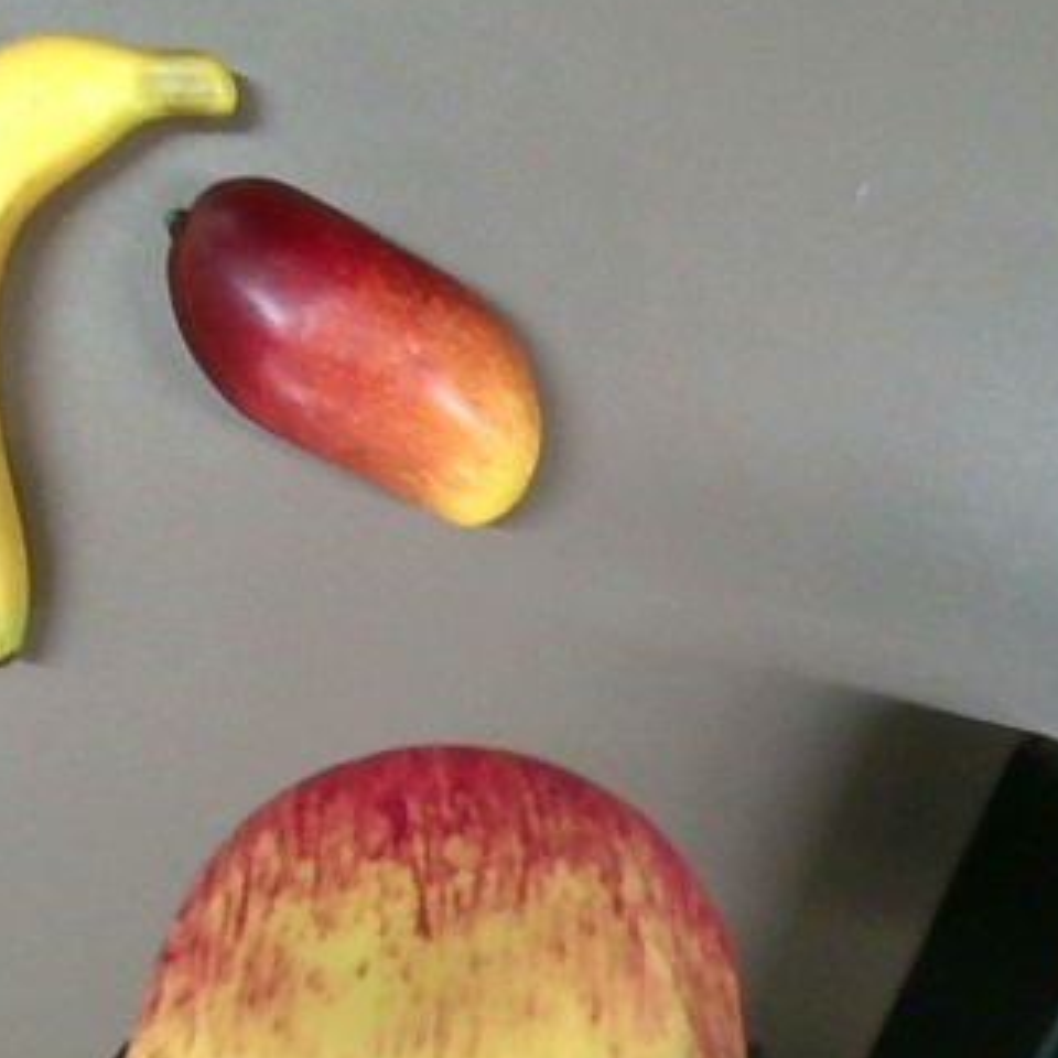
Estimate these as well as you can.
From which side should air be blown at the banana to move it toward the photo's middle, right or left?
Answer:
left
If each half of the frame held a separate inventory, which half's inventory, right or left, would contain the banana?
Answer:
left
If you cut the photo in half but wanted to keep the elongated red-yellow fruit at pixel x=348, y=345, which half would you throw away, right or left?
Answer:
right
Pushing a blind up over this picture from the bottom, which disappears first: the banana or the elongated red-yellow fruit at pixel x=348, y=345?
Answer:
the elongated red-yellow fruit
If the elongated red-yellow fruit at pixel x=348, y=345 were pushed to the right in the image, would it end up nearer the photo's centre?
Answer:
yes
